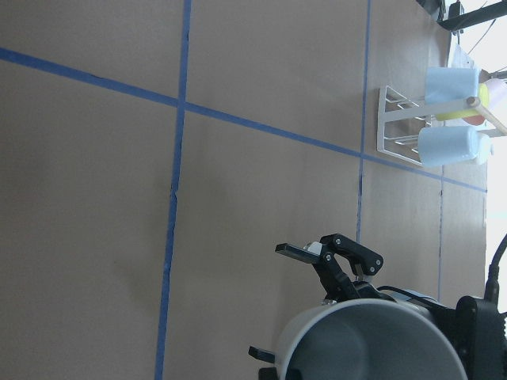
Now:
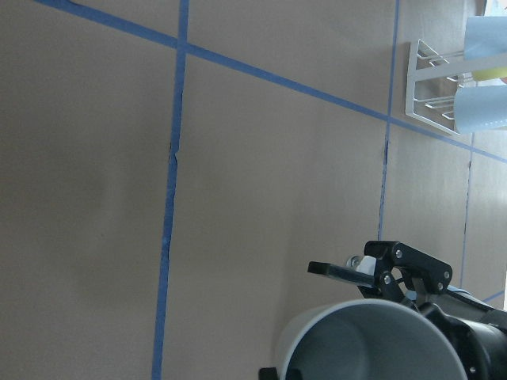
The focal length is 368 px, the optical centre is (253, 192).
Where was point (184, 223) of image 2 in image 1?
[183, 251]
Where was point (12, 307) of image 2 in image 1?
[42, 322]
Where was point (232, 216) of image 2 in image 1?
[223, 244]
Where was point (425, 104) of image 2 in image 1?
[394, 141]
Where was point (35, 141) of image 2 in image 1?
[64, 186]
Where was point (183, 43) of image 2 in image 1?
[182, 102]
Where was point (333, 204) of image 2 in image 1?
[313, 232]
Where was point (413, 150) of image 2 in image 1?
[385, 182]
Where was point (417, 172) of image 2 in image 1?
[391, 202]
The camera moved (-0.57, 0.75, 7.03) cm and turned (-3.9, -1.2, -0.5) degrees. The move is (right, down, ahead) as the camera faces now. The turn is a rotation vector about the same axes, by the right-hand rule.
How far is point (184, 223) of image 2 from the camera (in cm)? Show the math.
In image 1: (183, 251)
Lens distortion: small
Without the rotation = (183, 251) rotated by (3.9, 1.2, 0.5) degrees = (191, 225)
Shift in x = 191 − 184 = 7 px, too small to triangulate
Depth ≈ 36.1 cm
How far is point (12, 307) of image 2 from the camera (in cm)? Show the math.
In image 1: (42, 322)
Lens distortion: small
Without the rotation = (42, 322) rotated by (3.9, 1.2, 0.5) degrees = (55, 291)
Shift in x = 55 − 12 = 43 px
Pixels from centre = 55 − 253 = -198 px
Depth = (focal length × move right − pixels from centre × move ahead) ÷ shift = (368 × (-0.57) − (-198) × 7.03) ÷ 43 = (-209.76 − (-1391.94)) ÷ 43 = 1182.18 ÷ 43 = 27.5 cm
